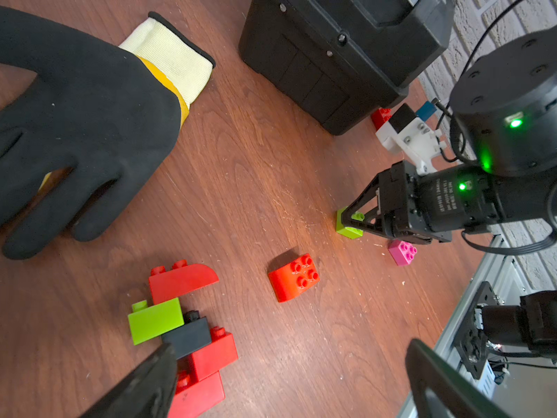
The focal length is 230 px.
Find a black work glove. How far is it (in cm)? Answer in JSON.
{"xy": [97, 116], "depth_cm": 19.4}
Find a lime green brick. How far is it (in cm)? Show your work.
Position in the image: (160, 318)
Edges: (150, 307), (161, 334)
Apparent size = sqrt((161 - 150)**2 + (334 - 307)**2) = 29 px
Actual size ~ 1.9 cm
Distance from the camera = focal length * actual size / apparent size = 230 * 1.9 / 29 = 15.1 cm
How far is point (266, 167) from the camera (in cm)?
28.7
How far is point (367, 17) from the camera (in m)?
0.23
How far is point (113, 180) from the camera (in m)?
0.18
